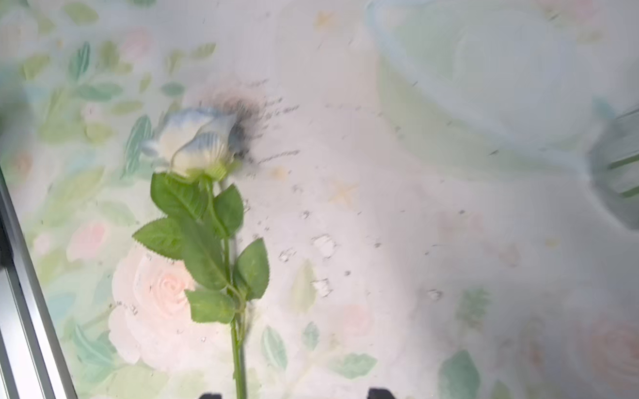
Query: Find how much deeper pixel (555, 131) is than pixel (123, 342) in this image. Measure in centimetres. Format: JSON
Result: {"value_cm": 6.7}
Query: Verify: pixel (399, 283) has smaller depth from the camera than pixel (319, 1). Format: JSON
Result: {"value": true}
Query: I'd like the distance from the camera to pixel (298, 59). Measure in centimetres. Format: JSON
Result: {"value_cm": 35.5}
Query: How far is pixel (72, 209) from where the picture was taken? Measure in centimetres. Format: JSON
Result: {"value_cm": 30.3}
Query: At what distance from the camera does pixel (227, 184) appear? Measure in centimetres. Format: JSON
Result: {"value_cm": 31.0}
